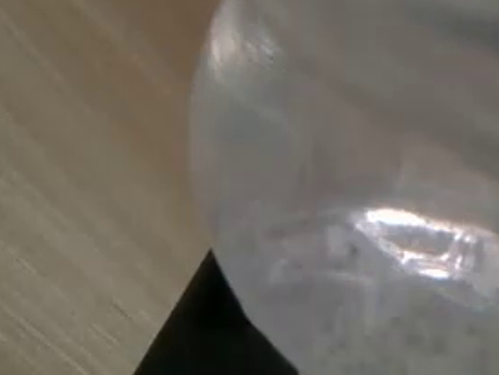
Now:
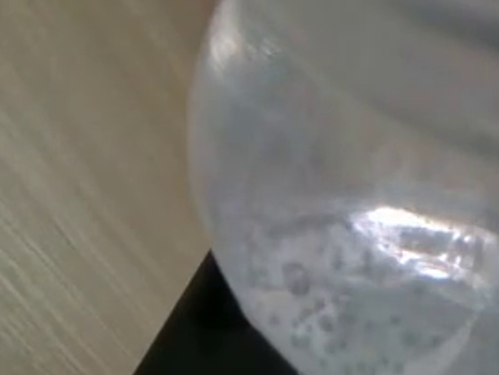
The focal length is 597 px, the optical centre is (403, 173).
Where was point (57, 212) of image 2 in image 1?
[118, 295]
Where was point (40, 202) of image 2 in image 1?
[102, 289]
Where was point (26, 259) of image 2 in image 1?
[96, 344]
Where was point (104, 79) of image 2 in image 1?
[146, 161]
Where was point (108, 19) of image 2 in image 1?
[142, 104]
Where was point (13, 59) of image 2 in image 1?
[61, 160]
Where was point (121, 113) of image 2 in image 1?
[165, 191]
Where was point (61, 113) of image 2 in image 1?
[110, 202]
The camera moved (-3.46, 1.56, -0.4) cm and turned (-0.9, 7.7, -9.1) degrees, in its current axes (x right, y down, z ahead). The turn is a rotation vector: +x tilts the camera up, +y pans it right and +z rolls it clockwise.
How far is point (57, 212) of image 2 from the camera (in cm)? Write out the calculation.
Same point in image 1: (118, 295)
Lens distortion: small
Corrected for the turn = (118, 295) rotated by (0.9, -7.7, 9.1) degrees = (-4, 238)
Disparity in x = -4 - 57 = -61 px
Pixels from centre = -4 - 403 = -407 px
Depth = (focal length * move right - pixels from centre * move ahead) / disparity = (597 * (-3.46) - (-407) * (-0.4)) / (-61) = (-2065.62 - 162.8) / (-61) = -2228.42 / (-61) = 36.5 cm
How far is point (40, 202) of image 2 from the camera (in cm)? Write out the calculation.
Same point in image 1: (102, 289)
Lens distortion: small
Corrected for the turn = (102, 289) rotated by (0.9, -7.7, 9.1) degrees = (-21, 229)
Disparity in x = -21 - 40 = -61 px
Pixels from centre = -21 - 403 = -424 px
Depth = (focal length * move right - pixels from centre * move ahead) / disparity = (597 * (-3.46) - (-424) * (-0.4)) / (-61) = (-2065.62 - 169.6) / (-61) = -2235.22 / (-61) = 36.6 cm
